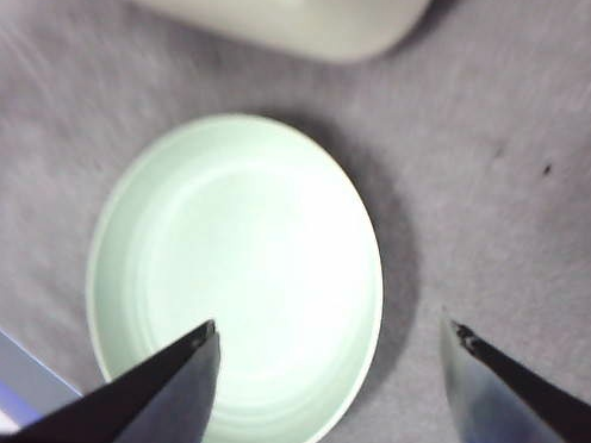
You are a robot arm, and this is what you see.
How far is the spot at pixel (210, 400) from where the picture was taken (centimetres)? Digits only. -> 12.6
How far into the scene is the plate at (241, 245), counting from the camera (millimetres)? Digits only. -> 334
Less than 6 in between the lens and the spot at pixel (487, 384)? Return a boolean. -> True
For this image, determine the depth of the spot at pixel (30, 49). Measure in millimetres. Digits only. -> 456
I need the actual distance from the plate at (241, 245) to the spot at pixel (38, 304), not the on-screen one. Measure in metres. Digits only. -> 0.194
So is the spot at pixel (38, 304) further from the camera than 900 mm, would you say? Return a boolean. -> False
